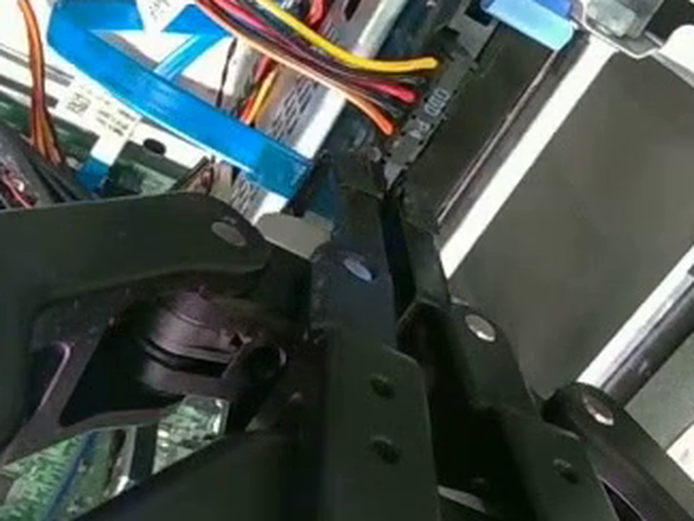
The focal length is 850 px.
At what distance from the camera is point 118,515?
69mm

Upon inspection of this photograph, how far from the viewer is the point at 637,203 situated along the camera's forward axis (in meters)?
0.222

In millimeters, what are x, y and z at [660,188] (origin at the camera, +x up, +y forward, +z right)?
(18, 215, 78)

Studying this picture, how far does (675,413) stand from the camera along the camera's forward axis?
0.618ft

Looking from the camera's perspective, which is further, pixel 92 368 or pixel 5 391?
pixel 92 368

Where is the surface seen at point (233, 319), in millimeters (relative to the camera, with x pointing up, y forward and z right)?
(-8, 108, -15)

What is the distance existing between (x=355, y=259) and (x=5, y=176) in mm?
172

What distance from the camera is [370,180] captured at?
0.153 meters

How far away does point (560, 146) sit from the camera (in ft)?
0.928

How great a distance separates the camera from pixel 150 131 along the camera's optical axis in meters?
0.312

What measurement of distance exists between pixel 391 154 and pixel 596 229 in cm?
9.8

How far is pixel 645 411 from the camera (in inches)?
7.39

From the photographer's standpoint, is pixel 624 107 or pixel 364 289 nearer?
pixel 364 289

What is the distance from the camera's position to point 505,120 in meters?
0.173

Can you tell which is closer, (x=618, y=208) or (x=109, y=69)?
(x=109, y=69)

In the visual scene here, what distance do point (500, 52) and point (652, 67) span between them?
103mm

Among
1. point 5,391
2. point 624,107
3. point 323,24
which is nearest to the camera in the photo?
point 5,391

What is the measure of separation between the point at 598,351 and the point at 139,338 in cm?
11.8

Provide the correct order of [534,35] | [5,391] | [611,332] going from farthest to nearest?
[611,332] → [534,35] → [5,391]

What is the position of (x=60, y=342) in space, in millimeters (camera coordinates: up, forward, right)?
(-9, 90, -31)

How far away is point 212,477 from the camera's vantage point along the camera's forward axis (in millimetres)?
78

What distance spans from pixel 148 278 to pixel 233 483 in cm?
2.8

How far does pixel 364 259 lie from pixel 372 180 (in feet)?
0.111
